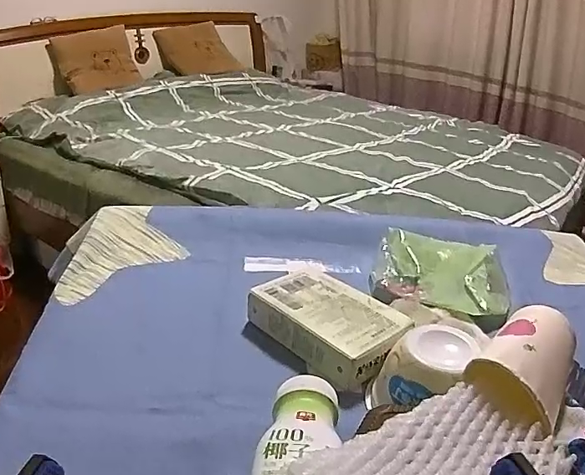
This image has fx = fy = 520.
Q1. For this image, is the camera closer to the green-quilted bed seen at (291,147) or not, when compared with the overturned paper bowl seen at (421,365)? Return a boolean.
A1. False

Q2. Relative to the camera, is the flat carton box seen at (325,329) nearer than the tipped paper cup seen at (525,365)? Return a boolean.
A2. False

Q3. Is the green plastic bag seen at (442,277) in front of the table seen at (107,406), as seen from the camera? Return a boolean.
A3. False

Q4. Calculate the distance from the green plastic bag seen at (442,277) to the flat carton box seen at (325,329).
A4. 169 mm

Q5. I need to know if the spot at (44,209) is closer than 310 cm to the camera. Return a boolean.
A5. True

